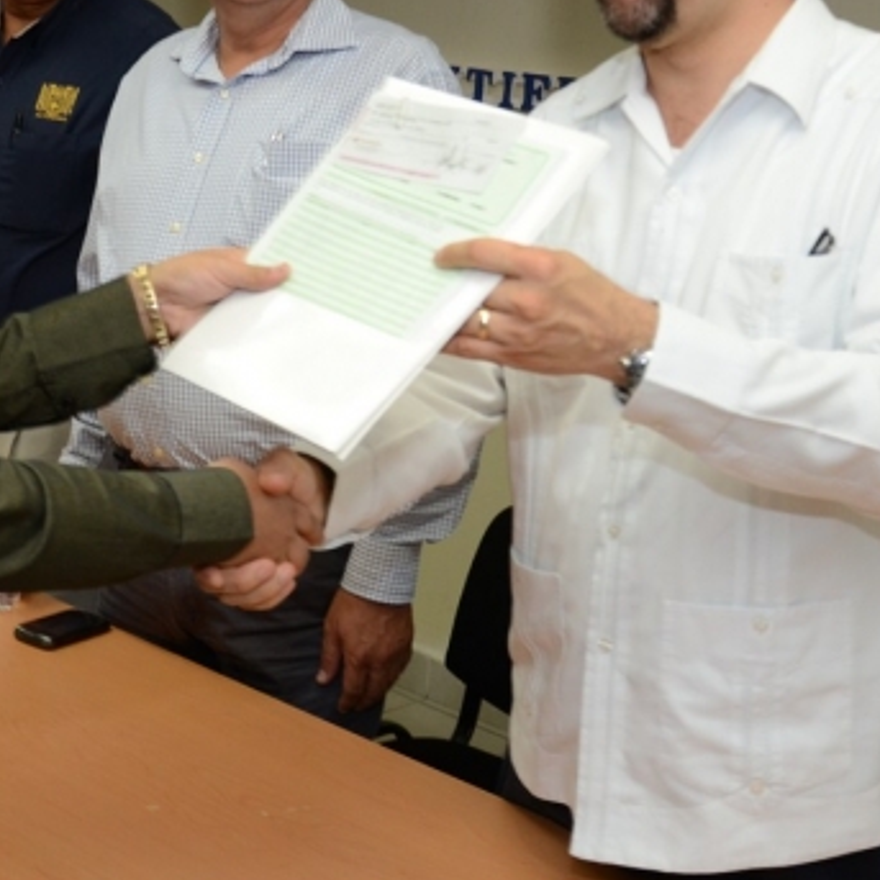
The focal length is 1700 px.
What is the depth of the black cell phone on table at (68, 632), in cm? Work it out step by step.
Edges: (20, 642), (102, 617)
Real span ≈ 11.4 cm
Span in pixels = √((102 - 20)² + (642 - 617)²) = 86 px
Depth = focal length × real span / span in pixels = 1700 × 11.4 / 86 = 225.3 cm
